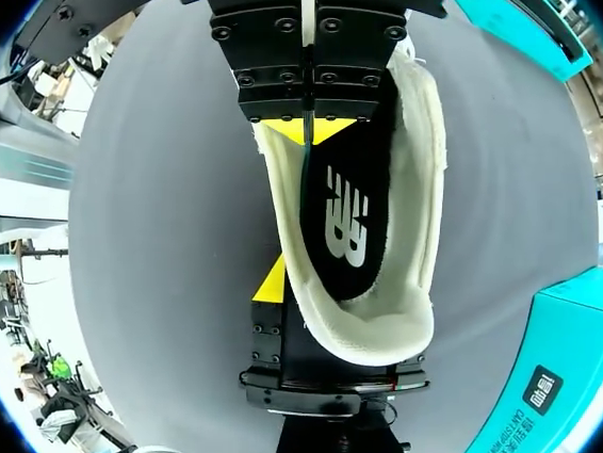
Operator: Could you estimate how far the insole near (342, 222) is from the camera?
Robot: 5.0 inches
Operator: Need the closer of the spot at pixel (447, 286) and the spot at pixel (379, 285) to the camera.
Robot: The spot at pixel (379, 285)
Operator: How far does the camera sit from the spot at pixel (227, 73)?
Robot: 7.4 inches
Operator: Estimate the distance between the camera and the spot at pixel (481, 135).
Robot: 6.3 inches
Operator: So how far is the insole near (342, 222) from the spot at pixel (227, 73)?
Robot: 7.8 inches
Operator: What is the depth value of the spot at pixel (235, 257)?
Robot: 7.1 inches
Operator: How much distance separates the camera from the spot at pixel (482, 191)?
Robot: 6.3 inches
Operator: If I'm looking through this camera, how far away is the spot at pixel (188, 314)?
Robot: 7.3 inches
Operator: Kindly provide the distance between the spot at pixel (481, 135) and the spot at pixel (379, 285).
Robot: 7.6 inches
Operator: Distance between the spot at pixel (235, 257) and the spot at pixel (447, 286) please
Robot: 7.3 inches
